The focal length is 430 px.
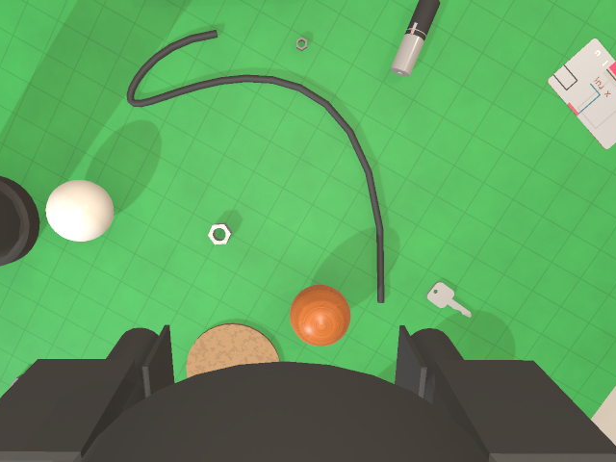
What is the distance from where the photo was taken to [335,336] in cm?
38.3

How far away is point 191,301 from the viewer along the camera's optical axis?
42.9 cm

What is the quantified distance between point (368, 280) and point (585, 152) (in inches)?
9.13

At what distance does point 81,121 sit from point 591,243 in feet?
1.65

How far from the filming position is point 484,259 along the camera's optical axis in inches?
16.86

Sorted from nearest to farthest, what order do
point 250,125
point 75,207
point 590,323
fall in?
point 75,207, point 250,125, point 590,323

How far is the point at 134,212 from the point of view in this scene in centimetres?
41.5

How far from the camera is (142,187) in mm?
412

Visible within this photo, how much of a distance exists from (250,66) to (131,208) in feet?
0.58

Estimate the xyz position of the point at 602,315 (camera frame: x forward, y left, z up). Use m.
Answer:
(0.438, -0.285, -0.082)

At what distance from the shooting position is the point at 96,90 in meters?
0.40

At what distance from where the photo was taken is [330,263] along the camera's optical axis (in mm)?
426

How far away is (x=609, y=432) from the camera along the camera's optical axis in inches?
21.95

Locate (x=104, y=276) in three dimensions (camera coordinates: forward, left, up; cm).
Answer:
(42.3, 20.6, -4.6)

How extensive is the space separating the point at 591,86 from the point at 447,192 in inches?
6.14

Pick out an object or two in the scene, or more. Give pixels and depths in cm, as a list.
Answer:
- battery [415,37]: 38.0 cm
- key [445,297]: 43.0 cm
- coaster [229,348]: 43.2 cm
- nut [215,238]: 41.3 cm
- ball [320,315]: 37.6 cm

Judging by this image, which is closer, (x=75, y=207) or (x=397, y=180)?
(x=75, y=207)

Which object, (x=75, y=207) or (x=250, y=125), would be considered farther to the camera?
(x=250, y=125)
